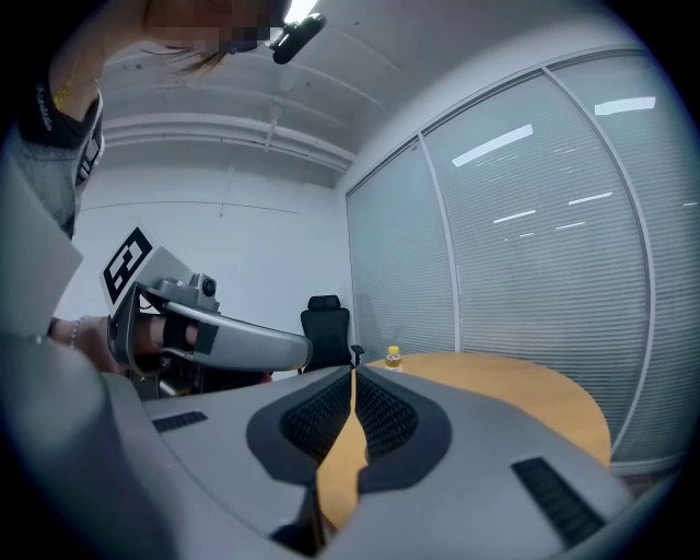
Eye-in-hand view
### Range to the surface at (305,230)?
1.86 m

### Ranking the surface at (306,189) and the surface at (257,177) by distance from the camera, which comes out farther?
the surface at (306,189)

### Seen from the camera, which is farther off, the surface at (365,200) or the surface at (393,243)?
the surface at (365,200)

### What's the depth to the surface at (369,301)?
1.61 m

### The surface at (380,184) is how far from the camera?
1.44 m

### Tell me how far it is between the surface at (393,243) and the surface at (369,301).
0.60 m

